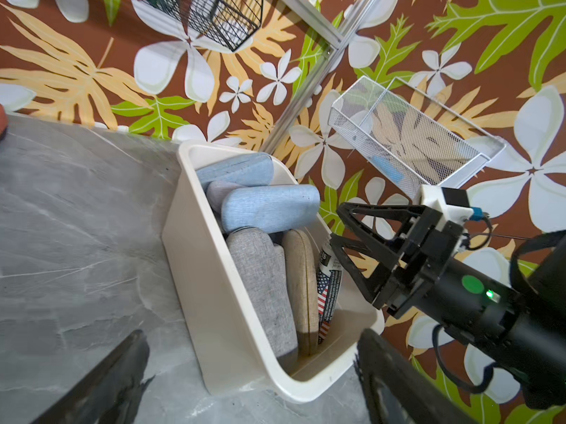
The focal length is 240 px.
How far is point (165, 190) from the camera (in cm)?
50.4
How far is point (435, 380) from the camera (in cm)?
51.4
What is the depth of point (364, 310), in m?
0.346
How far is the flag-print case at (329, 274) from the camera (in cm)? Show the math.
Physical size ≈ 11.8 cm
Edges: (329, 241), (329, 328)
Size in pixels = 328 - 241 = 87 px
Depth = focal length × physical size / size in pixels = 240 × 11.8 / 87 = 32.6 cm
